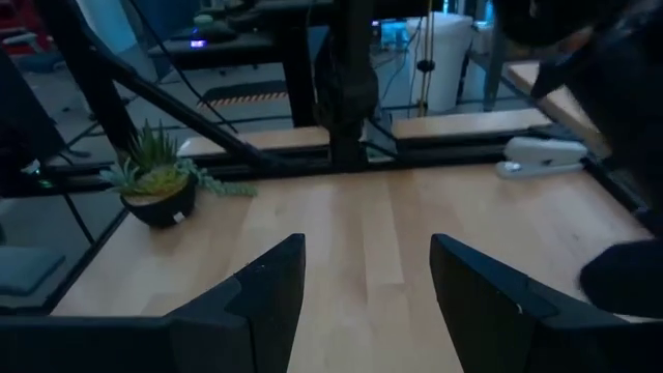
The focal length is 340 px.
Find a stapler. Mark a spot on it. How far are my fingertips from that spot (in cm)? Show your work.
Where the fingertips would meet: pixel (367, 245), depth ≈ 10.9 cm
Stapler: pixel (540, 156), depth ≈ 50.2 cm
Forward = object depth − fingertip depth = 50.2 − 10.9 = 39.3 cm
Right of the fingertips ≈ 29.8 cm
Down from the fingertips ≈ -6.5 cm
Straight-line distance = √(forward² + right² + down²) = √(39.3² + 29.8² + (-6.5)²) = 49.7 cm
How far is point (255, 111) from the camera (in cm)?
275.0
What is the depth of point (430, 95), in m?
2.387
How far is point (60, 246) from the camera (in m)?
0.516
